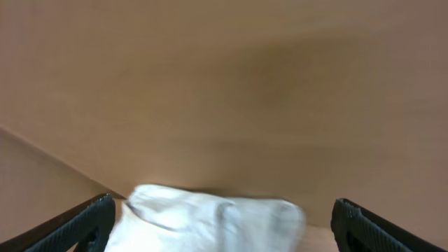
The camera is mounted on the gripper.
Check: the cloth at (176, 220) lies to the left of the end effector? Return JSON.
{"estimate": true}
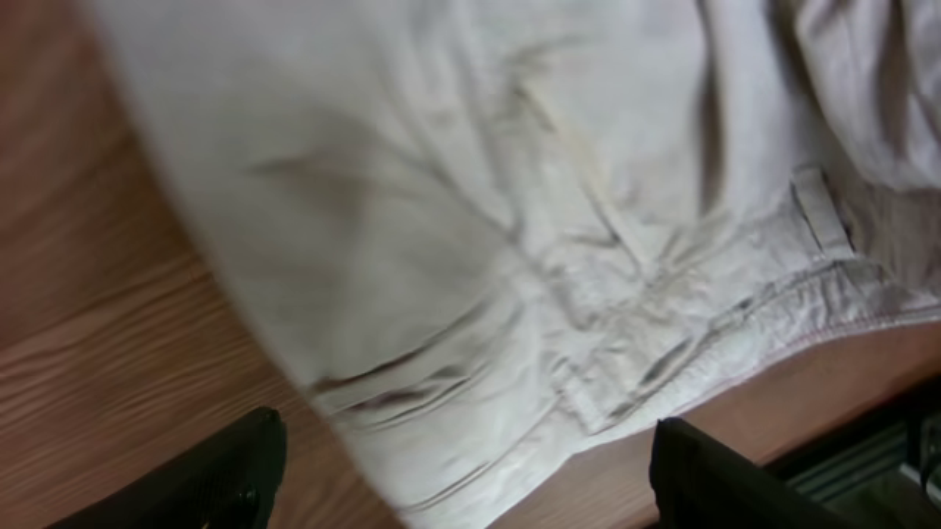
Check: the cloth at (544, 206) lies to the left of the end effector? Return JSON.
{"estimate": false}
